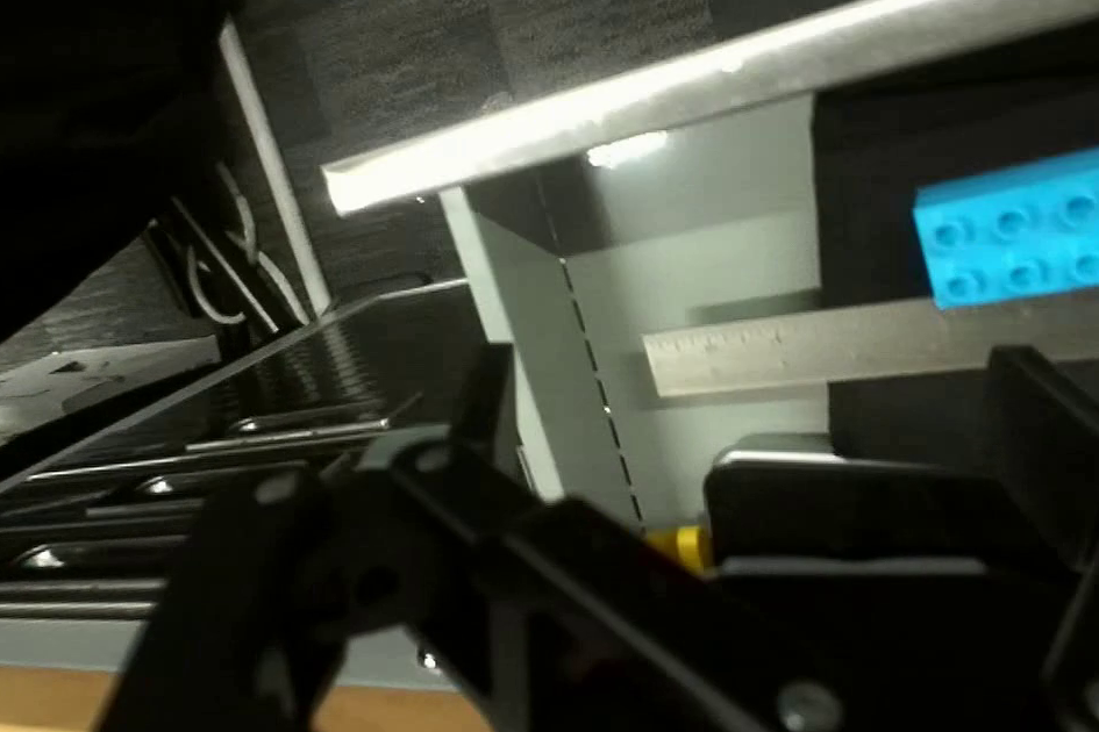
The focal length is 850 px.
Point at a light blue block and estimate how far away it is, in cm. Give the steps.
Location: (1060, 224)
Endpoints: (1044, 159), (1066, 291)
Apparent size = √((1066 - 1044)² + (291 - 159)²) = 134 px
True size ≈ 3.9 cm
Distance = focal length × true size / apparent size = 850 × 3.9 / 134 = 24.7 cm
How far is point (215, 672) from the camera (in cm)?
7.8
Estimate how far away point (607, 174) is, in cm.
33.1
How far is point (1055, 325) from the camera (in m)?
0.262
